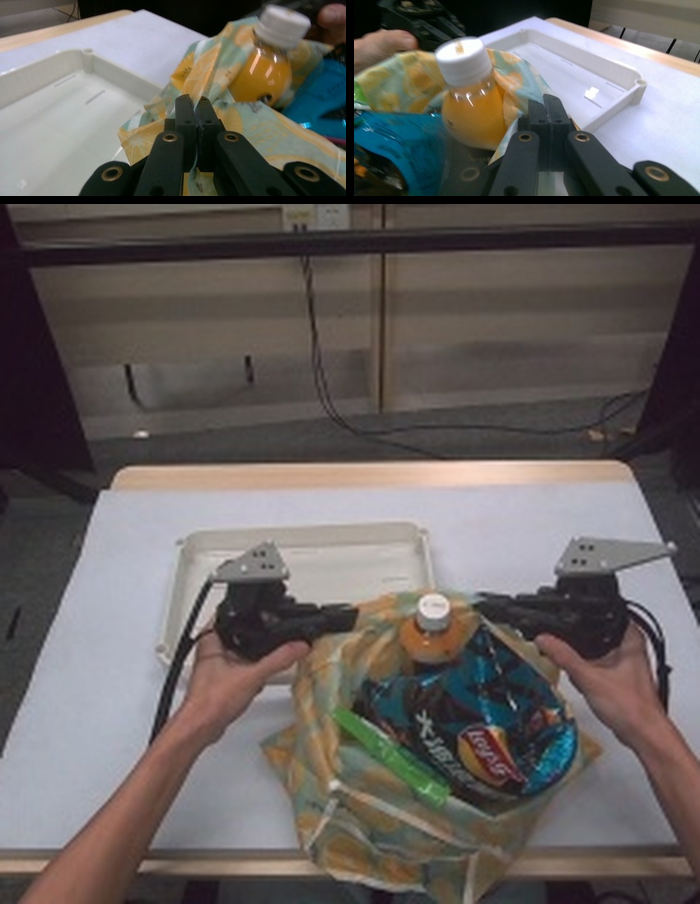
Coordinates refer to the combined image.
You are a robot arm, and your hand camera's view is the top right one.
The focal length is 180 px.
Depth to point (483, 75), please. 9.0 centimeters
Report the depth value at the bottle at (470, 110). 9.0 centimeters
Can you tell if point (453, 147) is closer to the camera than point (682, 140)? yes
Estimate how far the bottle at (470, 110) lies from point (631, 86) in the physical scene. 27.3 centimeters
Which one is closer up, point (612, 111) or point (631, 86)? point (612, 111)
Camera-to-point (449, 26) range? 21.9 centimeters
